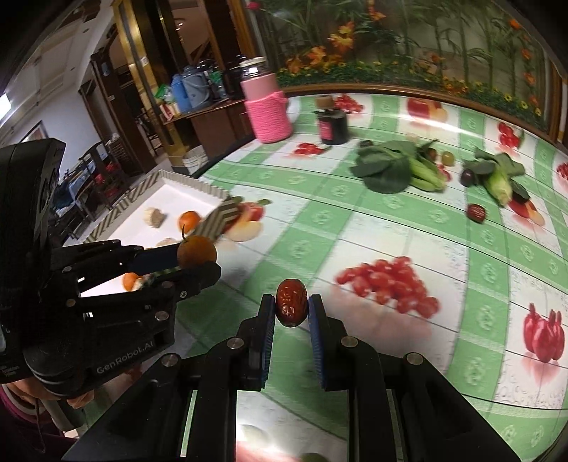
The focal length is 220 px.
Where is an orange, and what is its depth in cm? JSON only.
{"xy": [196, 251], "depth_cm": 14.4}
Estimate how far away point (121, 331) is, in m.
0.069
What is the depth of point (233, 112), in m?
1.192
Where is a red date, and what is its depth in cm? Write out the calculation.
Position in the image: (292, 307)
Opposite edges: (291, 278), (291, 327)
Span in the image = 327 - 278 = 49 px
True span ≈ 2.8 cm
Distance from the camera = focal length × true span / span in the image = 220 × 2.8 / 49 = 12.6 cm
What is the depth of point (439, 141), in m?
0.318
